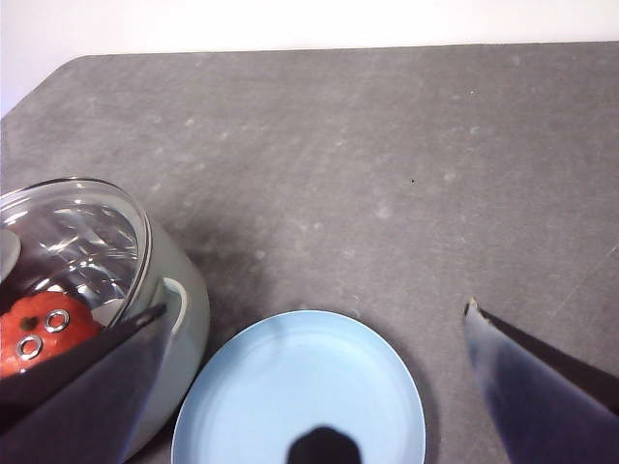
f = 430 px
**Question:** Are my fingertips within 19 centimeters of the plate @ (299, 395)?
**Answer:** no

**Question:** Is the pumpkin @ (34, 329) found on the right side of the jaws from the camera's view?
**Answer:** no

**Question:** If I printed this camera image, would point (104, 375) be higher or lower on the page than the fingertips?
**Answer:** lower

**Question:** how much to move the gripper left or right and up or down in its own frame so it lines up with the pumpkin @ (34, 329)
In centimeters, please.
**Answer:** 22 left / 12 down

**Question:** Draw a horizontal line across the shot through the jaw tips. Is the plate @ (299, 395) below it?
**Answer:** yes

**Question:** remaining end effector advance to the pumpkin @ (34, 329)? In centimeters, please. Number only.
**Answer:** 18

